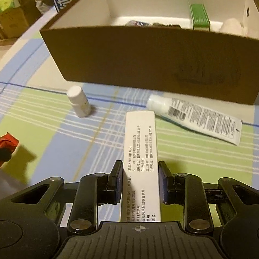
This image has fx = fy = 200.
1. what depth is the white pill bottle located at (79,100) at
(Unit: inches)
The distance between the lens and the white pill bottle located at (79,100) is 11.6 in.
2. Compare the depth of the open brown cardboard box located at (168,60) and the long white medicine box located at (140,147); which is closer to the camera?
Of the open brown cardboard box located at (168,60) and the long white medicine box located at (140,147), the shallower in depth is the long white medicine box.
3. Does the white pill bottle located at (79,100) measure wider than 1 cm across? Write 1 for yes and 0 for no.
1
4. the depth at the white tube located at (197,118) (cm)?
The white tube located at (197,118) has a depth from the camera of 27.7 cm.
